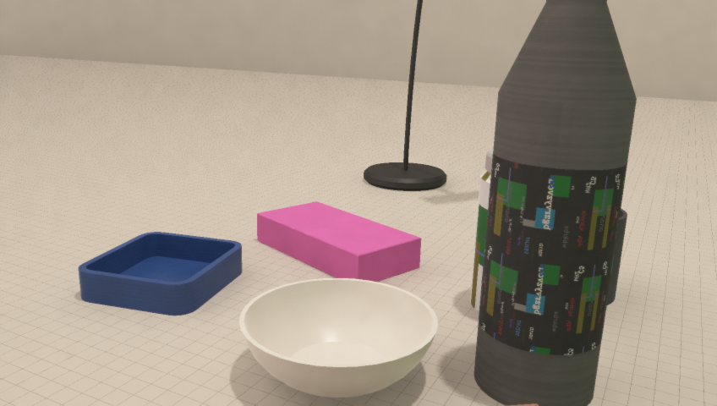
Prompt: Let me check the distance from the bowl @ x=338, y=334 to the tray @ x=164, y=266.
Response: Around 21 centimetres

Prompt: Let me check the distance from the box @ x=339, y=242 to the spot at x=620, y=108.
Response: Around 30 centimetres

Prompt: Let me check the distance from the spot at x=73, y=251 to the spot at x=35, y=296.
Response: Around 11 centimetres

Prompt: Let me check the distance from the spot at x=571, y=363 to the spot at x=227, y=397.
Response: Around 21 centimetres

